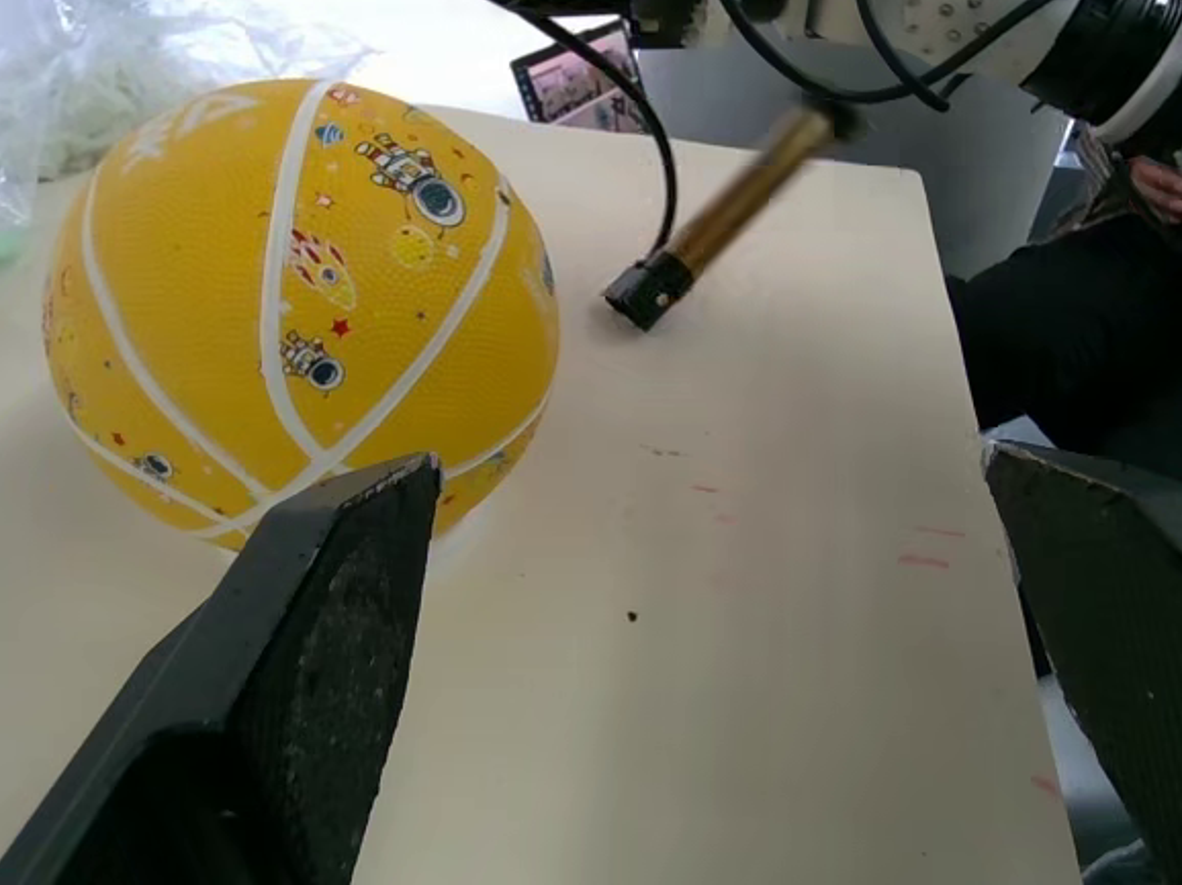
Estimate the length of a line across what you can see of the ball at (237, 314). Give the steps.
Actual span ~ 16.2 cm
Edges: (43, 329), (553, 292)
Apparent span = sqrt((553 - 43)**2 + (329 - 292)**2) = 511 px
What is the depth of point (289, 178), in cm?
22.9
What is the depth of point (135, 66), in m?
0.631
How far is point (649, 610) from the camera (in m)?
0.314
